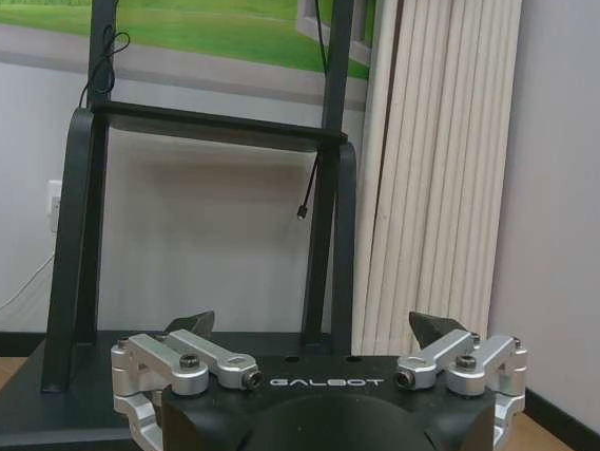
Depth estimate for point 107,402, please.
Maybe 69 centimeters.
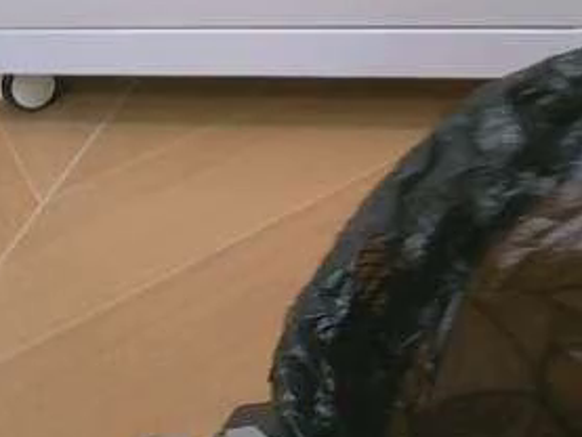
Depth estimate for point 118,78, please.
Maybe 80 centimeters.
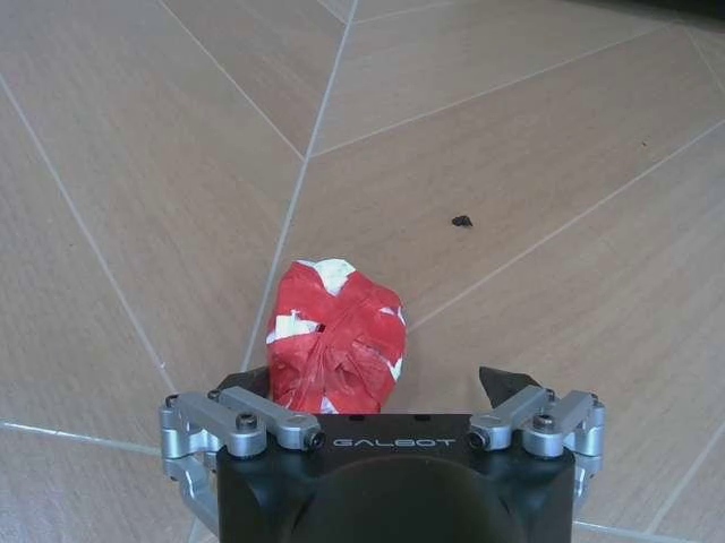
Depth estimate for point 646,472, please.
Maybe 22 centimeters.
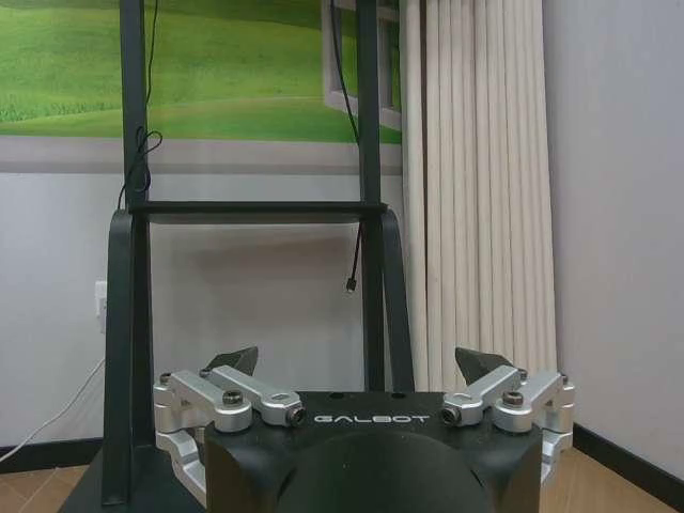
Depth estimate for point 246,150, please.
Maybe 106 centimeters.
